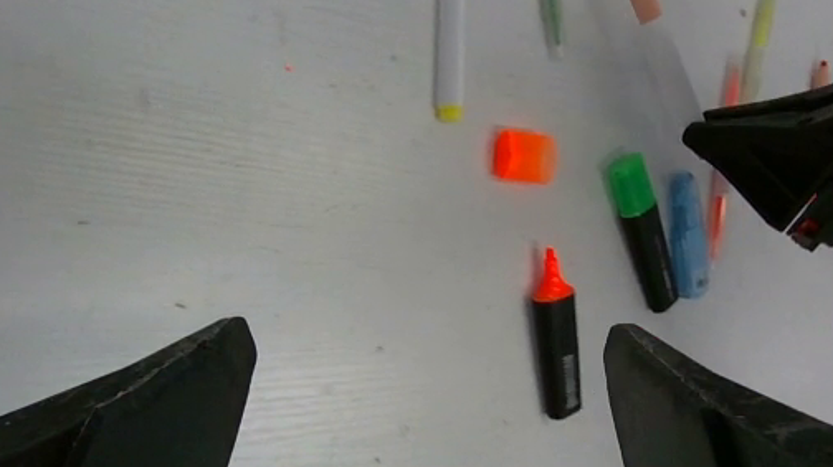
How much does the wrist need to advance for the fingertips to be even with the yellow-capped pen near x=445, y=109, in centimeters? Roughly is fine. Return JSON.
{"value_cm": 18}
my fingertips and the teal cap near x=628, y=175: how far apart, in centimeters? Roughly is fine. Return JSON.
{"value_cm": 27}
